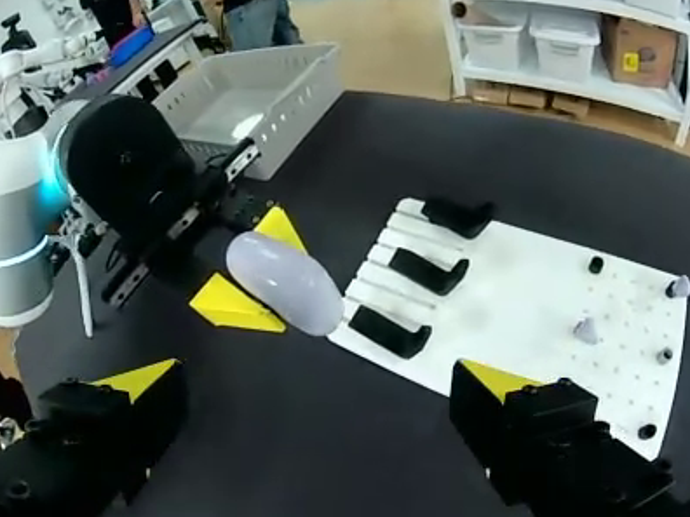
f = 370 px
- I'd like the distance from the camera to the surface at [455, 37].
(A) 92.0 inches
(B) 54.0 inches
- (B)
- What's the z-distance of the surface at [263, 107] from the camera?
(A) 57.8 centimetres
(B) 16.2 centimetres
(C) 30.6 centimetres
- (A)
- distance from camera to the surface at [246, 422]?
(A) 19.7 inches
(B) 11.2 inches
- (B)
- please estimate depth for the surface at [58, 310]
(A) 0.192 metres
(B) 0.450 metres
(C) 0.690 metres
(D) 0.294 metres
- (B)
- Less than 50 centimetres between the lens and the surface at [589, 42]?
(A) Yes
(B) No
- (B)
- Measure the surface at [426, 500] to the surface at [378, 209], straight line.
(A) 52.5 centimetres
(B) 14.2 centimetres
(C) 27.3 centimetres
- (C)
